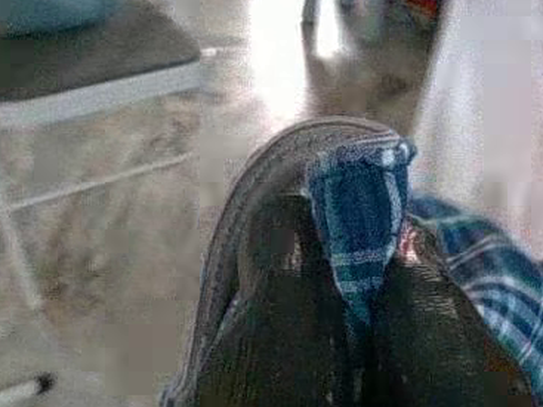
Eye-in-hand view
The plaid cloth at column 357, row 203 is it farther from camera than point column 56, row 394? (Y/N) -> N
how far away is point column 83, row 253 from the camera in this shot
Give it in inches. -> 51 inches
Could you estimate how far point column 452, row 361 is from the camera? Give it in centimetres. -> 6 centimetres
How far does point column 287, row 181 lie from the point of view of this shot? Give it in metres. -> 0.11 metres
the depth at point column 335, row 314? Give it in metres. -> 0.07 metres
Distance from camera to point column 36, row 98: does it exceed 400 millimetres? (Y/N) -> Y
